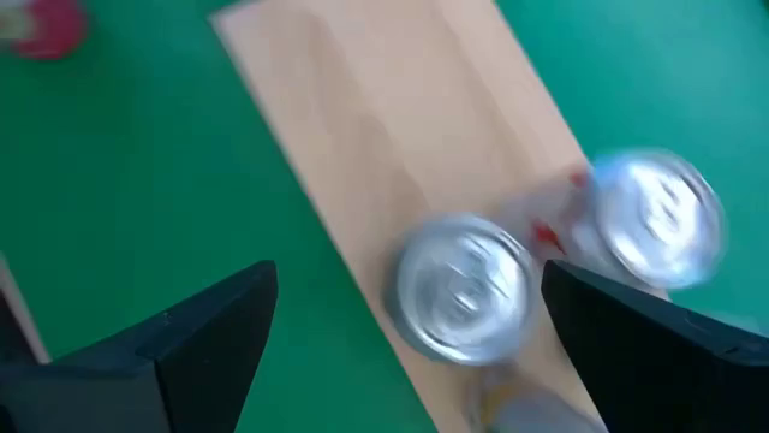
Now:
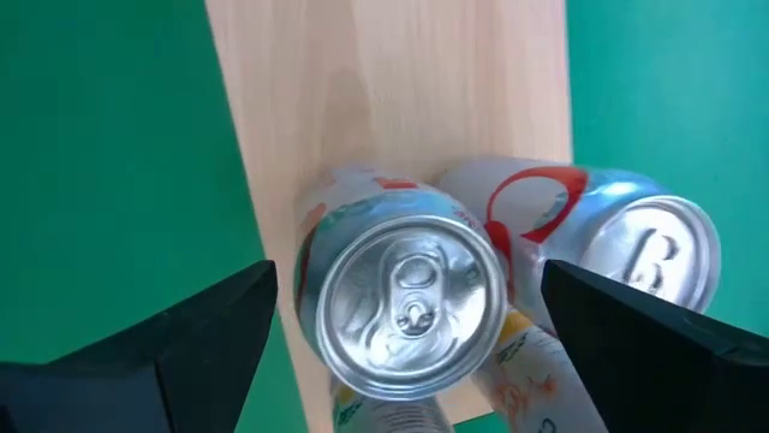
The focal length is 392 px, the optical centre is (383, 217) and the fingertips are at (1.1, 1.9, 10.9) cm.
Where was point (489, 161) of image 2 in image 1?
[523, 187]
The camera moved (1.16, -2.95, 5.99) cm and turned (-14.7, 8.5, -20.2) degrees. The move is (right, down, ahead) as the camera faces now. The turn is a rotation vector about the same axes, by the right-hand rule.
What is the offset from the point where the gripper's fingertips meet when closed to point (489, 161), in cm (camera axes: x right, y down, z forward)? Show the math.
Same point in image 1: (523, 187)
Lens distortion: small
Corrected for the turn = (523, 187) rotated by (14.7, -8.5, 20.2) degrees = (484, 128)
Parallax in y = 128 - 161 = -33 px
Pixels from centre = 128 - 217 = -89 px
Depth = (focal length * move down - pixels from centre * move ahead) / parallax = (392 * (-2.95) - (-89) * 5.99) / (-33) = (-1156.4 - (-533.11)) / (-33) = -623.29 / (-33) = 18.9 cm
Right of the camera = (x - centre x) * depth / focal length = (489 - 383) * 18.9 / 392 = 5.1 cm
Down from the camera = (y - centre y) * depth / focal length = (161 - 217) * 18.9 / 392 = -2.7 cm
Offset = (right, down, depth) - fingertips = (5.1, -2.7, 18.9) - (1.1, 1.9, 10.9) = (4.0, -4.6, 8.0) cm
Between the fingers? no
